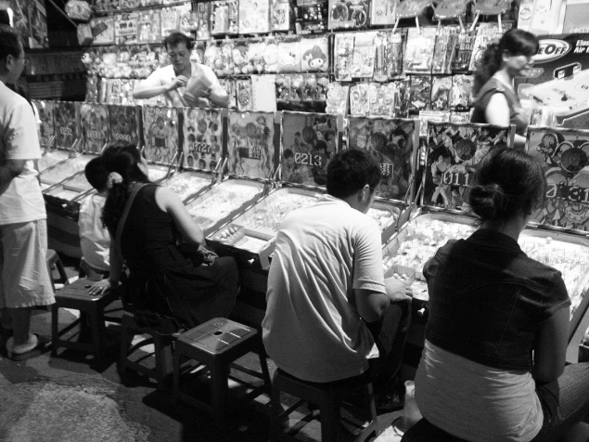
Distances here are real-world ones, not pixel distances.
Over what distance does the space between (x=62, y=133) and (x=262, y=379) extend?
3526 mm

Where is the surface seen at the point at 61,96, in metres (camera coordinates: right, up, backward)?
(-3.50, 1.87, -8.09)

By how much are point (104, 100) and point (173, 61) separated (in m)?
3.36

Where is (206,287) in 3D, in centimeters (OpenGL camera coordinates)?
(-48, -36, -292)

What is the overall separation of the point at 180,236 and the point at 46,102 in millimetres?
3243

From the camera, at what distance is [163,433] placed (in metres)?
2.59

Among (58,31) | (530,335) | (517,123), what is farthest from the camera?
(58,31)

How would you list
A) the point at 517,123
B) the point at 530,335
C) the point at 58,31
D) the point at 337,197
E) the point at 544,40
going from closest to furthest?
the point at 530,335 → the point at 337,197 → the point at 517,123 → the point at 544,40 → the point at 58,31

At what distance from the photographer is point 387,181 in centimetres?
312

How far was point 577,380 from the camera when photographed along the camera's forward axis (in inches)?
73.0

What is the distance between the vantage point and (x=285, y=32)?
560cm

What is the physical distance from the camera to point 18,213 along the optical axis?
3.10 meters

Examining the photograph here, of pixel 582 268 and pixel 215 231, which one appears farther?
pixel 215 231

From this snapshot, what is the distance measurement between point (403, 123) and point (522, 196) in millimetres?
1473

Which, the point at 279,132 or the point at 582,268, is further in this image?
the point at 279,132

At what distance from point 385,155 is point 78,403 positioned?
2148mm

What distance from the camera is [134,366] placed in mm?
3044

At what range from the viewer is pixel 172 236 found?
9.45ft

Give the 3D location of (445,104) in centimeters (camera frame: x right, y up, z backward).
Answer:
(130, 100, -471)

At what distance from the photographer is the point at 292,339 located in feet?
7.11

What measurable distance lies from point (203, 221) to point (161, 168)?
994mm

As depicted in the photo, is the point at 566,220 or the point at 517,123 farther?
the point at 517,123

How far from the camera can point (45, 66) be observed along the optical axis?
775cm
